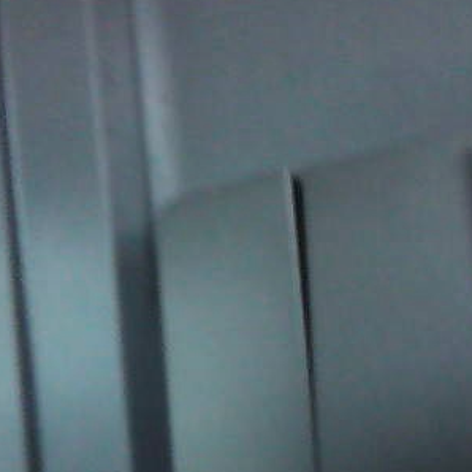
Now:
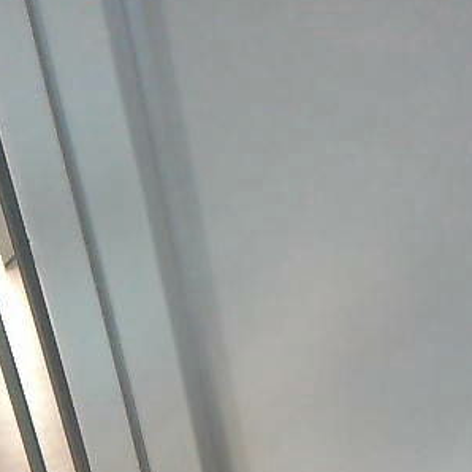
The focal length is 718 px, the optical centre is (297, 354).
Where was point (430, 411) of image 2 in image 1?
out of view
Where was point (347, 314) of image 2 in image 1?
out of view
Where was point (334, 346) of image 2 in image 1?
out of view
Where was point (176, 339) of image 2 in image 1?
out of view
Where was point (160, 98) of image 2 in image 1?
out of view
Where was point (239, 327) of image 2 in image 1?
out of view
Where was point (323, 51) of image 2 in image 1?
out of view
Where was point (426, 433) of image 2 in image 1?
out of view
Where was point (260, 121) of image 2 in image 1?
out of view
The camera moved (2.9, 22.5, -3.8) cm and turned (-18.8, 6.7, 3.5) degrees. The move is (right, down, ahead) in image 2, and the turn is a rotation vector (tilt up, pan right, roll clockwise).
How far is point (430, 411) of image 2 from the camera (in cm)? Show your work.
Match in image 1: out of view, so can't triangulate
Depth ~ 25.1 cm
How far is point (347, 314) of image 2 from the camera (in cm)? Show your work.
Match in image 1: out of view, so can't triangulate
Depth ~ 24.9 cm
